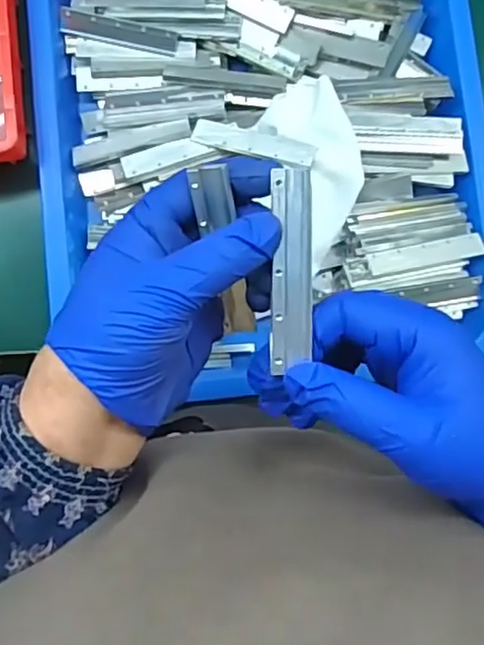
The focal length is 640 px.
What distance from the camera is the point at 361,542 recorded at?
261 mm

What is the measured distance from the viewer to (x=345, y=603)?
0.774 feet

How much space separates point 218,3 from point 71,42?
106 mm

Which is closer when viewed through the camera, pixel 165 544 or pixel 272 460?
pixel 165 544

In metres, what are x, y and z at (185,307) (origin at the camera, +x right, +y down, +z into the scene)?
(-0.021, -0.007, 0.238)

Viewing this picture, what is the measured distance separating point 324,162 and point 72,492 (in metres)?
0.251

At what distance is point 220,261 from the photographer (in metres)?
0.237

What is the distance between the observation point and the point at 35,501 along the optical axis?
10.02 inches

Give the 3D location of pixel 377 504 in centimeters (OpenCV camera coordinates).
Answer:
(5.6, 7.4, 28.6)

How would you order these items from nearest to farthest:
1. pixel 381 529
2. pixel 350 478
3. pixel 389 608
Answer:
1. pixel 389 608
2. pixel 381 529
3. pixel 350 478

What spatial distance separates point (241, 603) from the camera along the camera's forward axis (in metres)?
0.233

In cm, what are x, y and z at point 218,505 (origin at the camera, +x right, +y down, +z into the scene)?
(-1.1, 7.3, 27.6)

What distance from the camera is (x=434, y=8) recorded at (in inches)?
17.27

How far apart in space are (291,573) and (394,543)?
4.3 cm

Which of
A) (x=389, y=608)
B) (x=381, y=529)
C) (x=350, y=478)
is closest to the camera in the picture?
(x=389, y=608)

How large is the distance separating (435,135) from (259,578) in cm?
30.0

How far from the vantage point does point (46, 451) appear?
9.84 inches

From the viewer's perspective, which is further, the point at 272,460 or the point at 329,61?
the point at 329,61

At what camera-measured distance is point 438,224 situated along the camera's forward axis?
1.425 feet

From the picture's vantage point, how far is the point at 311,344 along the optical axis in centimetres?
26.3

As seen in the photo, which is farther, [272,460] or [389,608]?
[272,460]

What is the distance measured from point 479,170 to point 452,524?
0.838 feet

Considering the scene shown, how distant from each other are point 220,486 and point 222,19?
0.301m
